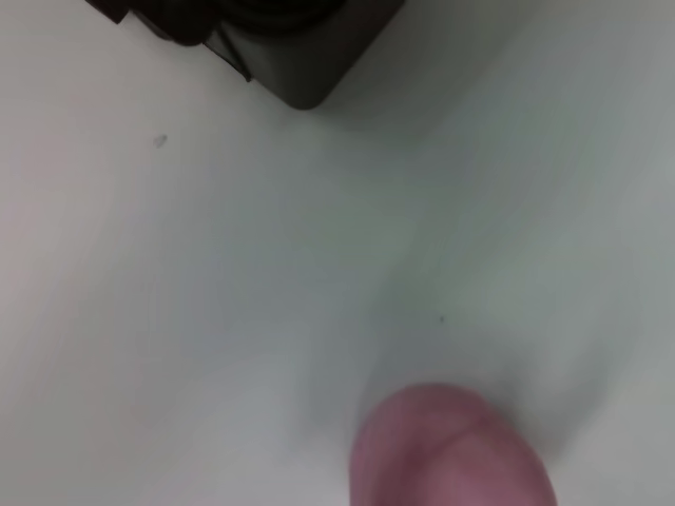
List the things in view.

A pink rounded object, a dark object, a pale surface

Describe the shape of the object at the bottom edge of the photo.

Its visible end is rounded, like a blunt dome.

Depth estimate for the spot at pixel (454, 448), please. Use inches.

8.9 inches.

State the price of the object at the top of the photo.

Can't tell from the photo.

Estimate the camera's range to the surface at (61, 405). Use inches.

9.6 inches.

Which is further into the scene, the spot at pixel (286, 43) or the surface at (117, 40)?

The surface at (117, 40).

